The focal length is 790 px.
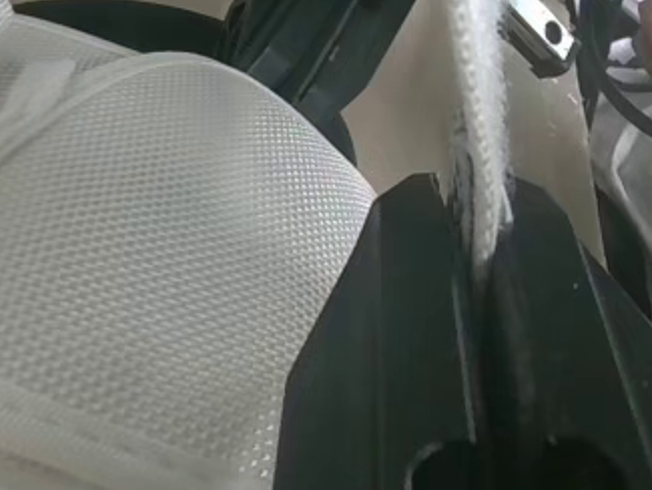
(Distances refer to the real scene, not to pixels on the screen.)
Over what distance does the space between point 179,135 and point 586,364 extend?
9.5cm

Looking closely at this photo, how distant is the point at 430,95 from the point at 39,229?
8.43 inches

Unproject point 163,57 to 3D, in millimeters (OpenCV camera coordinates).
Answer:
(-30, -36, 150)

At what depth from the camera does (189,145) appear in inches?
5.50

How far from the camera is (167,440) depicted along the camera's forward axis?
0.11 metres

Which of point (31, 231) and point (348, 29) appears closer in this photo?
point (31, 231)

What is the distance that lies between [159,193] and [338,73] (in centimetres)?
7.4

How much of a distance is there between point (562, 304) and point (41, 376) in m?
0.07

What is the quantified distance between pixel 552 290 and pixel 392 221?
1.6 centimetres

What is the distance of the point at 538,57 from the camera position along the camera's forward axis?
199mm

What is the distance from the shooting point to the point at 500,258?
0.230ft

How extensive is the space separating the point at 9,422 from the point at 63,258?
0.02 meters

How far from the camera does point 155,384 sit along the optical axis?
0.355 feet

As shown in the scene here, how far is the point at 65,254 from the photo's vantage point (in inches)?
4.46

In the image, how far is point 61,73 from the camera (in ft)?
0.45

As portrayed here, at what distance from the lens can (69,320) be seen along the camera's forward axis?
0.353 feet

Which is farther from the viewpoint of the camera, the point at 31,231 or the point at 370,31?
the point at 370,31

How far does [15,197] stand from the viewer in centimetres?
11.7

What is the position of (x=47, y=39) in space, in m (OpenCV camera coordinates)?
(-0.050, -0.037, 0.144)

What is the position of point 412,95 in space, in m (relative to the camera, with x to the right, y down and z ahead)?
(0.033, -0.057, 0.297)
